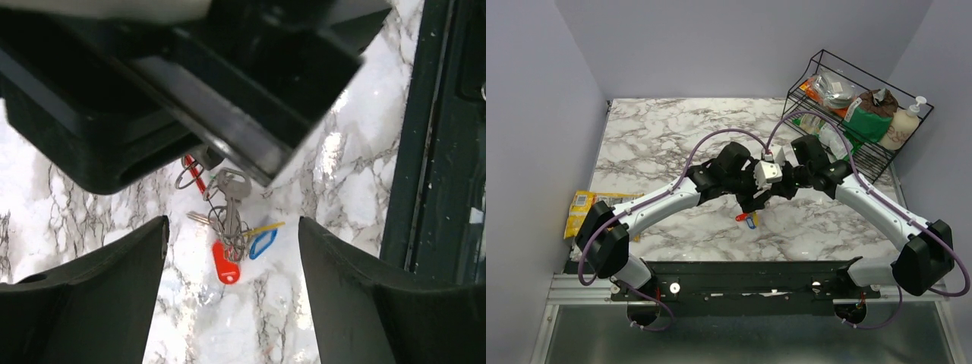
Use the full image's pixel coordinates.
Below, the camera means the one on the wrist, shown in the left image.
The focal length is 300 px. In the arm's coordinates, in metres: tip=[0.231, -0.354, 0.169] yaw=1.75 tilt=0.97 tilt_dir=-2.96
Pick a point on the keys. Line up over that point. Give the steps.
Keys: pixel (227, 243)
Going straight down, the gripper lands at: (239, 219)
Offset right in the image: about -0.010 m
Offset up in the image: about -0.024 m
Image right, in the arm's axes = (cos(yaw), sin(yaw)) = (cos(1.75), sin(1.75)) = (-0.178, 0.984)
Image up, in the arm's axes = (-sin(yaw), cos(yaw)) = (-0.984, -0.178)
Move = offset right * image right + offset up * image up = -0.010 * (-0.178, 0.984) + (-0.024) * (-0.984, -0.178) = (0.025, -0.006) m
Goal = tip + move = (0.231, -0.354) + (0.025, -0.006) = (0.256, -0.360) m
Length of the move = sqrt(0.025^2 + (-0.006)^2) = 0.026 m
Lined up to begin with (within 0.02 m)? 0.026 >= 0.02, so no
